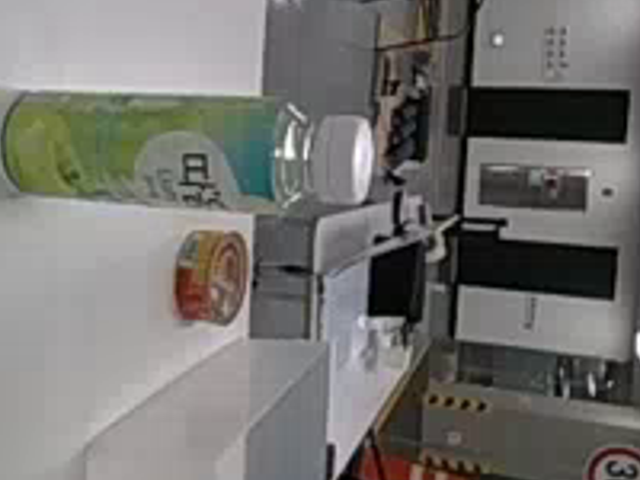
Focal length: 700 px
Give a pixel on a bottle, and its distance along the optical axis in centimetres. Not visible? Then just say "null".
(x=148, y=148), 31.3 centimeters
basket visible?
no
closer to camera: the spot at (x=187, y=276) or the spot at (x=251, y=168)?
the spot at (x=251, y=168)
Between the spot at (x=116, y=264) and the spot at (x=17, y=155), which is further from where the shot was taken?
the spot at (x=116, y=264)
